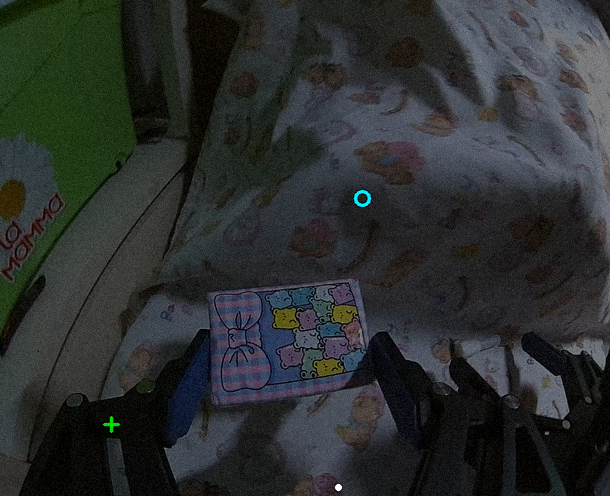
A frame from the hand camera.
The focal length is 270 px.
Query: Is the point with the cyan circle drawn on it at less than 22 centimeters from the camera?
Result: yes
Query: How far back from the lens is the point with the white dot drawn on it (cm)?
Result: roughly 11.7 centimeters
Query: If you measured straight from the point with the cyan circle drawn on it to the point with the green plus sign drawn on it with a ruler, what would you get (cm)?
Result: roughly 13.5 centimeters
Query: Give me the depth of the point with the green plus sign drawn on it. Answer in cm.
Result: roughly 5.0 centimeters
